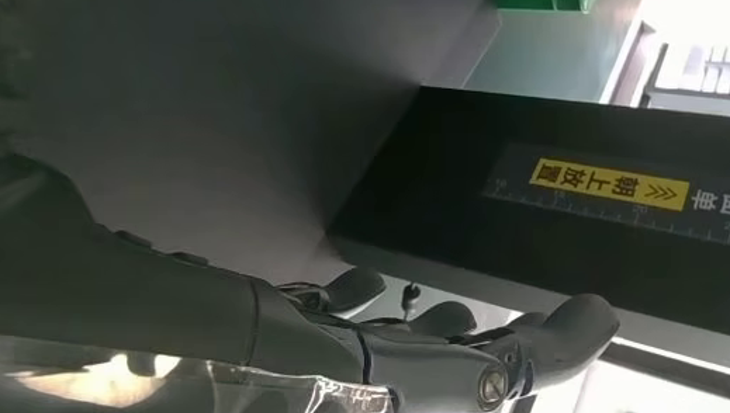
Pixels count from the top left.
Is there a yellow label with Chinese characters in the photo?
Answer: Yes, there is.
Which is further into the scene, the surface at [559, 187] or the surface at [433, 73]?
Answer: The surface at [433, 73].
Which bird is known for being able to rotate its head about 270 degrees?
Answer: The owl
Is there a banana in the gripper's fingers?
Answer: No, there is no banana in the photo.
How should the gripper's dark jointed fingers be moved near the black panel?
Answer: Move them slowly and keep them from knocking against the panel's edge.
